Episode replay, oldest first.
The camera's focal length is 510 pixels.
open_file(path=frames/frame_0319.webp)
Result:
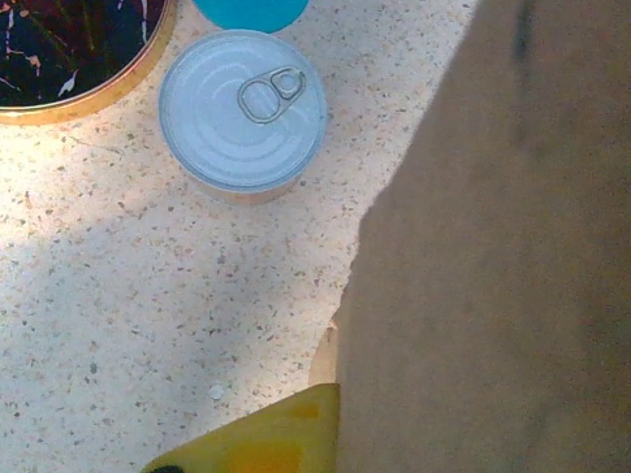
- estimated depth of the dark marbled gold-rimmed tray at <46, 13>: 25.9 cm
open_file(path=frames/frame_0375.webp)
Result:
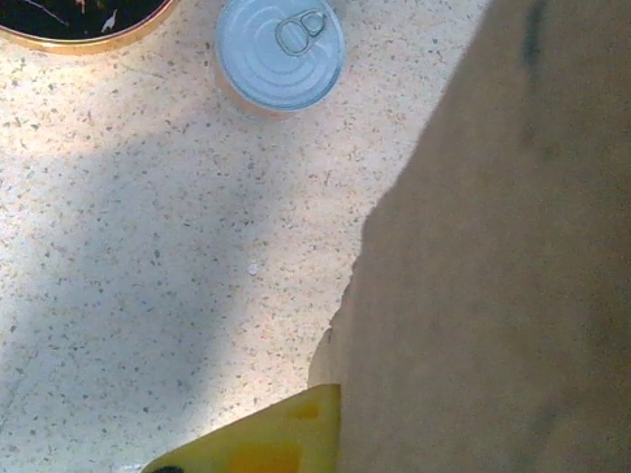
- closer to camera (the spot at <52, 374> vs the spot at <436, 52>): the spot at <52, 374>
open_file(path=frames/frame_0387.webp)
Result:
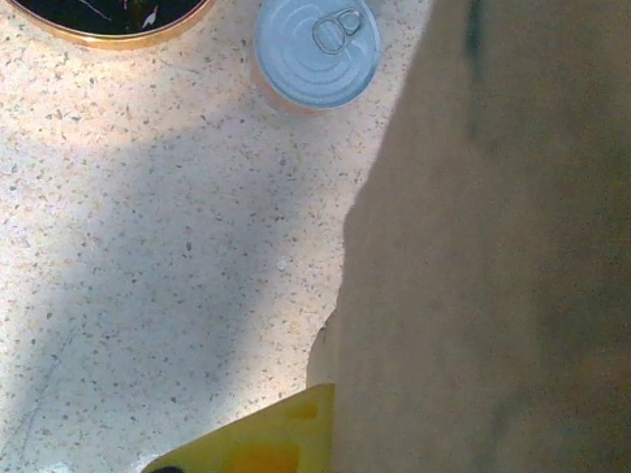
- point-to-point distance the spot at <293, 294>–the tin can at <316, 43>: 17.0 cm
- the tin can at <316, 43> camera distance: 29.1 cm
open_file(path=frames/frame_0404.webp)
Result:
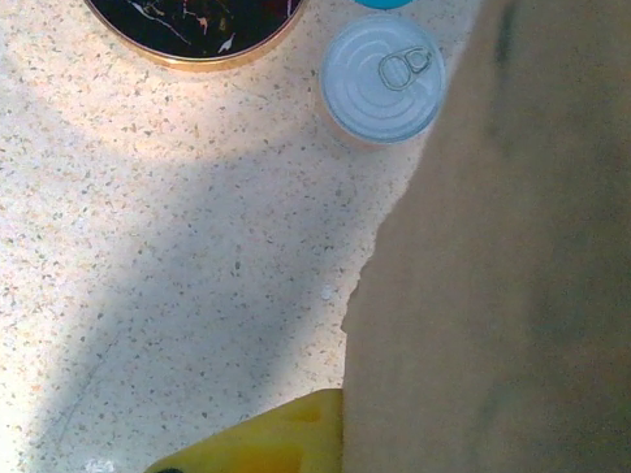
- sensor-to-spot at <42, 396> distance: 34.3 cm
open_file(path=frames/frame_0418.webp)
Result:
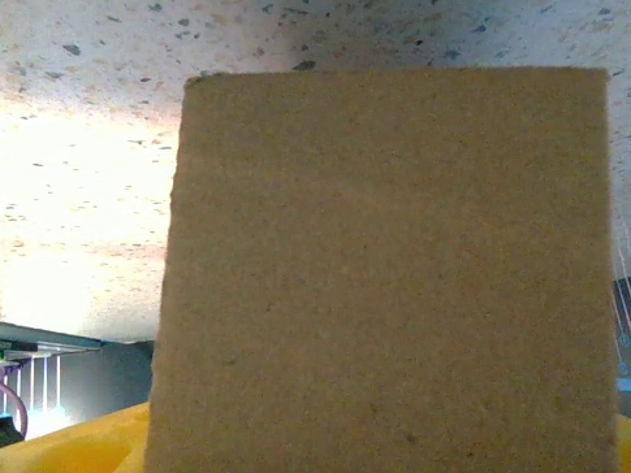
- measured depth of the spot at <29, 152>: 12.1 cm
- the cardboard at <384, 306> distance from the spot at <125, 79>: 7.0 cm
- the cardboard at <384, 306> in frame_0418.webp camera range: 5.4 cm
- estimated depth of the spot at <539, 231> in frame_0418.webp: 5.2 cm
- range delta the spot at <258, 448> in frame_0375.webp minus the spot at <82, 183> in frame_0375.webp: -25.3 cm
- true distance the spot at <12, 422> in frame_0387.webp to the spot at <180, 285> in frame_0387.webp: 13.3 cm
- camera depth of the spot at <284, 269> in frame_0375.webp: 36.4 cm
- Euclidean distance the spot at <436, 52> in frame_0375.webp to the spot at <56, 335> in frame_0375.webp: 33.1 cm
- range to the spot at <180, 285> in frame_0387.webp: 34.6 cm
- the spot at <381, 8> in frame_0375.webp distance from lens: 36.6 cm
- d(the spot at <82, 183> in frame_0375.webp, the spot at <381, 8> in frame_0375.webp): 24.0 cm
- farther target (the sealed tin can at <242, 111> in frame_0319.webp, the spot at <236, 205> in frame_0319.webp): the spot at <236, 205> in frame_0319.webp
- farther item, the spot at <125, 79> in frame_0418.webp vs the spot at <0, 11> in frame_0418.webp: the spot at <125, 79> in frame_0418.webp
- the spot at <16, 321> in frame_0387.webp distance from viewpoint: 32.5 cm
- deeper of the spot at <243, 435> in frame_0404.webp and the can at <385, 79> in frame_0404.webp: the can at <385, 79> in frame_0404.webp
